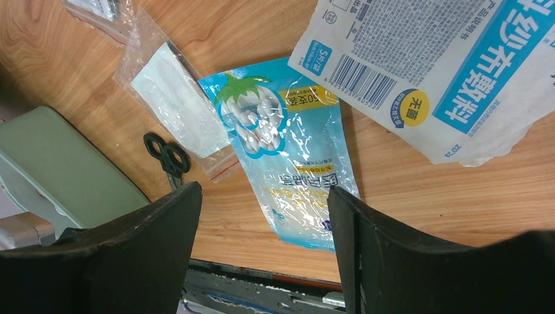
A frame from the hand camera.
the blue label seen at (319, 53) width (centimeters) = 1.0
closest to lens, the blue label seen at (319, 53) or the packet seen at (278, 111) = blue label
